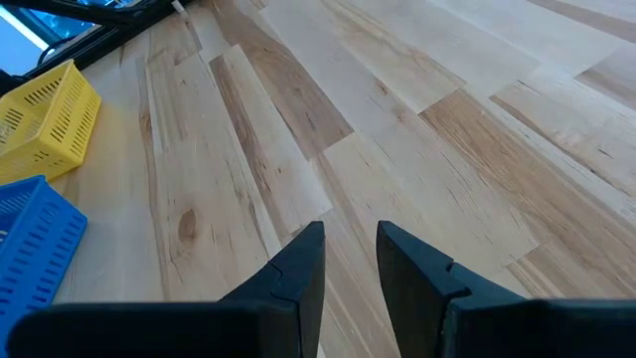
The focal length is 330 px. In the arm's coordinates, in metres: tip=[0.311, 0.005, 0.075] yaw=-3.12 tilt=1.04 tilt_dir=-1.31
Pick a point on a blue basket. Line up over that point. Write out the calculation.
Blue basket: at (43, 224)
Spot straight below the gripper: (402, 303)
Error right in the image ~ -0.274 m
Error up in the image ~ 0.076 m
Image right, in the arm's axes = (cos(yaw), sin(yaw)) = (cos(-3.12), sin(-3.12)) = (-1.000, -0.022)
Image up, in the arm's axes = (-sin(yaw), cos(yaw)) = (0.022, -1.000)
Move = error right * image right + error up * image up = -0.274 * (-1.000, -0.022) + 0.076 * (0.022, -1.000) = (0.276, -0.070) m
Target = tip + move = (0.311, 0.005) + (0.276, -0.070) = (0.587, -0.065) m
Distance to move = sqrt(0.276**2 + (-0.070)**2) = 0.285 m
Lined up before moving (within 0.02 m)? 0.285 >= 0.02, so no
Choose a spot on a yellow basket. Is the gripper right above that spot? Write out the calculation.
Yellow basket: at (50, 108)
Spot straight below the gripper: (402, 303)
Error right in the image ~ -0.337 m
Error up in the image ~ 0.218 m
Image right, in the arm's axes = (cos(yaw), sin(yaw)) = (cos(-3.12), sin(-3.12)) = (-1.000, -0.022)
Image up, in the arm's axes = (-sin(yaw), cos(yaw)) = (0.022, -1.000)
Move = error right * image right + error up * image up = -0.337 * (-1.000, -0.022) + 0.218 * (0.022, -1.000) = (0.342, -0.211) m
Target = tip + move = (0.311, 0.005) + (0.342, -0.211) = (0.653, -0.206) m
Distance to move = sqrt(0.342**2 + (-0.211)**2) = 0.402 m
Lined up (within 0.02 m)? 0.402 >= 0.02, so no
